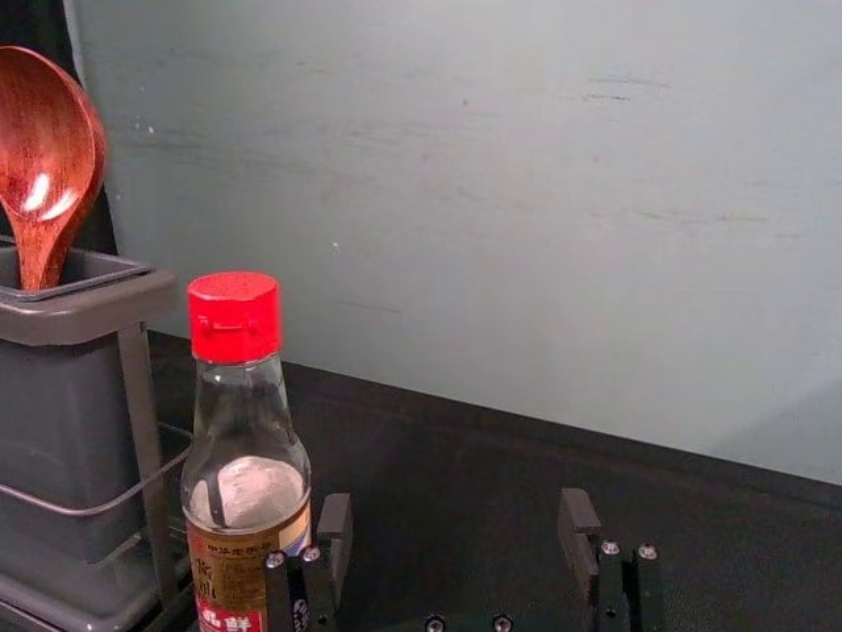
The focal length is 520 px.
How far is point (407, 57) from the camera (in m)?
0.653
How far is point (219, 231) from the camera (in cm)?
83.2
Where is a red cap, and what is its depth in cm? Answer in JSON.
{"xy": [234, 306], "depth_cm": 16.1}
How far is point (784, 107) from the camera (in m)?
0.548
